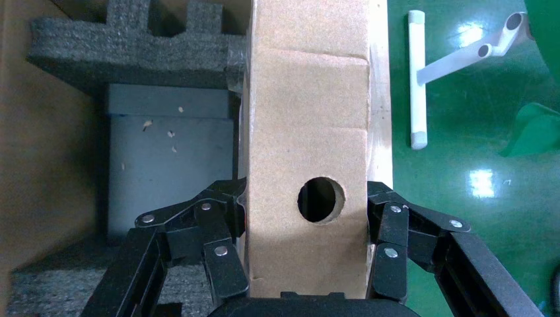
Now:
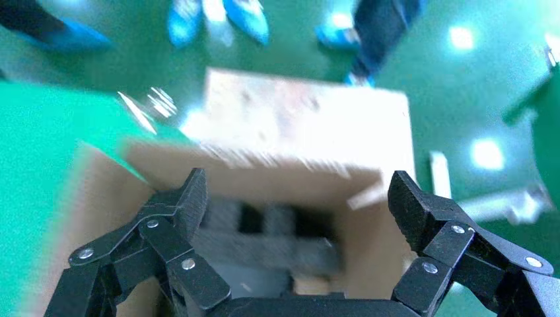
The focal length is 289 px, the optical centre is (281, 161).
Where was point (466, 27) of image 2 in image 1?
out of view
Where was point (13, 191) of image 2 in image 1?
out of view
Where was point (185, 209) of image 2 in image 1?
on the gripper
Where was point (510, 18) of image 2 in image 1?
out of view
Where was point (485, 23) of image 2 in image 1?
out of view
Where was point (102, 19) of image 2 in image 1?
out of view
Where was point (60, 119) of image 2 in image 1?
out of view
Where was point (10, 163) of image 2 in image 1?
out of view
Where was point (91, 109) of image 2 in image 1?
out of view
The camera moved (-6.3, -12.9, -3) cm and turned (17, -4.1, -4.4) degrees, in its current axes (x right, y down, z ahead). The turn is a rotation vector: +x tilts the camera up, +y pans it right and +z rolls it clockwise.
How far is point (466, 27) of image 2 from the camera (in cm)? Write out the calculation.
In image 1: out of view, so can't triangulate
Depth by eye ≈ 59.6 cm
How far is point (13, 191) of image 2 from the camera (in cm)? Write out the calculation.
In image 1: out of view, so can't triangulate
Depth by eye ≈ 37.9 cm
